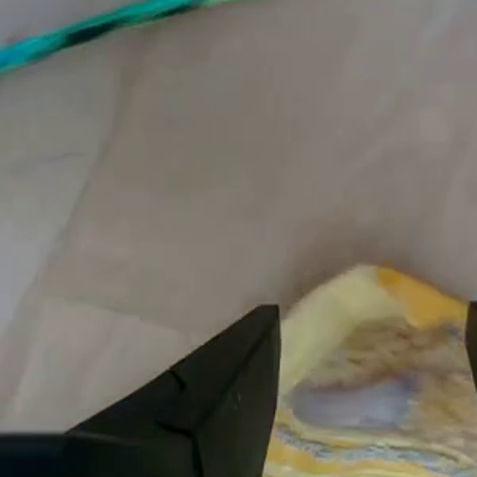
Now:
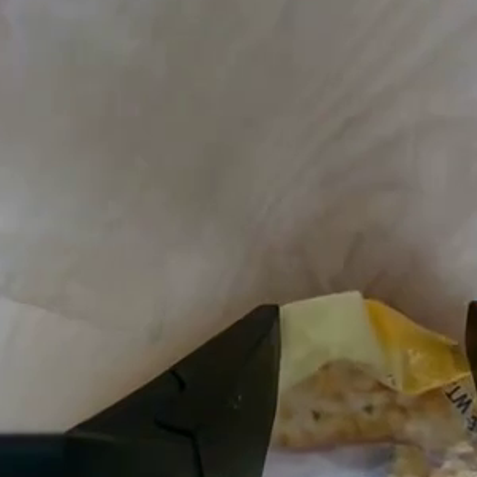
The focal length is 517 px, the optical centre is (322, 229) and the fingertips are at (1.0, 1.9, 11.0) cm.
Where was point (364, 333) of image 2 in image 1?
[381, 296]
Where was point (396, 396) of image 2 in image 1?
[413, 341]
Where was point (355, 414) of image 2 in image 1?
[384, 357]
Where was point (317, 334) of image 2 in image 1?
[348, 303]
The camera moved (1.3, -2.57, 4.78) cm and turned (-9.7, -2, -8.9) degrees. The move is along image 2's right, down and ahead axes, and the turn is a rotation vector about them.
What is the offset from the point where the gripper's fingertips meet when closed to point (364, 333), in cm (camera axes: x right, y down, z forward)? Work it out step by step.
Match in image 1: (381, 296)
Lens distortion: small
Corrected for the turn = (381, 296) rotated by (9.7, 2, 8.9) degrees = (394, 218)
Disparity in y = 218 - 333 = -115 px
Pixels from centre = 218 - 229 = -11 px
Depth = (focal length * move down - pixels from centre * move ahead) / disparity = (517 * (-2.57) - (-11) * 4.78) / (-115) = (-1328.69 - (-52.58)) / (-115) = -1276.11 / (-115) = 11.1 cm
Right of the camera = (x - centre x) * depth / focal length = (364 - 322) * 11.1 / 517 = 0.9 cm
Down from the camera = (y - centre y) * depth / focal length = (333 - 229) * 11.1 / 517 = 2.2 cm
Offset = (right, down, depth) - fingertips = (0.9, 2.2, 11.1) - (1.0, 1.9, 11.0) = (-0.1, 0.3, 0.1) cm
Is that point where the fingertips would close? yes
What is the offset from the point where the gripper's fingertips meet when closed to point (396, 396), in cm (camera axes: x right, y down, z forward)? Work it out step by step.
Match in image 1: (413, 341)
Lens distortion: small
Corrected for the turn = (413, 341) rotated by (9.7, 2, 8.9) degrees = (418, 266)
Disparity in y = 266 - 396 = -130 px
Pixels from centre = 266 - 229 = 37 px
Depth = (focal length * move down - pixels from centre * move ahead) / disparity = (517 * (-2.57) - 37 * 4.78) / (-130) = (-1328.69 - 176.86) / (-130) = -1505.55 / (-130) = 11.6 cm
Right of the camera = (x - centre x) * depth / focal length = (396 - 322) * 11.6 / 517 = 1.7 cm
Down from the camera = (y - centre y) * depth / focal length = (396 - 229) * 11.6 / 517 = 3.7 cm
Offset = (right, down, depth) - fingertips = (1.7, 3.7, 11.6) - (1.0, 1.9, 11.0) = (0.7, 1.8, 0.6) cm
Is that point where the fingertips would close? no
